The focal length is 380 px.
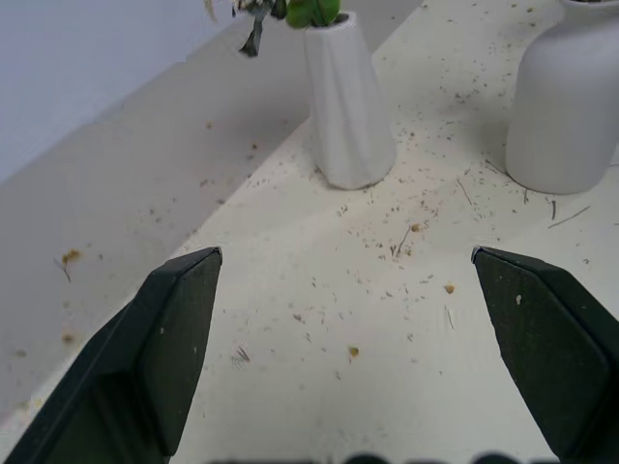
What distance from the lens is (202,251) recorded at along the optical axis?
0.101 m

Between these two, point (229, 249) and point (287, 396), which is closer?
point (287, 396)

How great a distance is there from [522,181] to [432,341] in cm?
15.1

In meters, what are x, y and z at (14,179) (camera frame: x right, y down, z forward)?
(-0.415, -0.079, 0.531)

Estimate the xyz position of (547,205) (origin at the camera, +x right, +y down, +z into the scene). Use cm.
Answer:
(17.5, -2.2, 27.8)

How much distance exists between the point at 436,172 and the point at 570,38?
0.129 m

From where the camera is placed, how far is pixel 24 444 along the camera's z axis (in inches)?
2.03

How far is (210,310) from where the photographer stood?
96mm

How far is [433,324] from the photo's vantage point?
0.237 metres

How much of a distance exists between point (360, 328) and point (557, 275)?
7.05 inches

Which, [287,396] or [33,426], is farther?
[287,396]

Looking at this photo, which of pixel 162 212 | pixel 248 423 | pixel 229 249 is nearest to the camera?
pixel 248 423

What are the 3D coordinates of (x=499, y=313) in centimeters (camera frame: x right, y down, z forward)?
(4.7, 2.0, 9.4)

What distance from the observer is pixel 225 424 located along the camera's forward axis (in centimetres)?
23.0

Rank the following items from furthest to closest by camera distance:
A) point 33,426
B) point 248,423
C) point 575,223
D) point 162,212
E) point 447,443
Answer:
point 162,212 > point 575,223 > point 248,423 > point 447,443 > point 33,426

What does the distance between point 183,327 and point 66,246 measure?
1.293 feet

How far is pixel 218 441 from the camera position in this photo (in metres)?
0.225

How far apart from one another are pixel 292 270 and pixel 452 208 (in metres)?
0.133

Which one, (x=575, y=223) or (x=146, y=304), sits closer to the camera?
(x=146, y=304)

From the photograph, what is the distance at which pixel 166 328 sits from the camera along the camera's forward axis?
6.9 cm

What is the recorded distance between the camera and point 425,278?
10.24 inches

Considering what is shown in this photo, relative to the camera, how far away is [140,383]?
6.1 centimetres

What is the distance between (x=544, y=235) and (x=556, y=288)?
0.220 metres
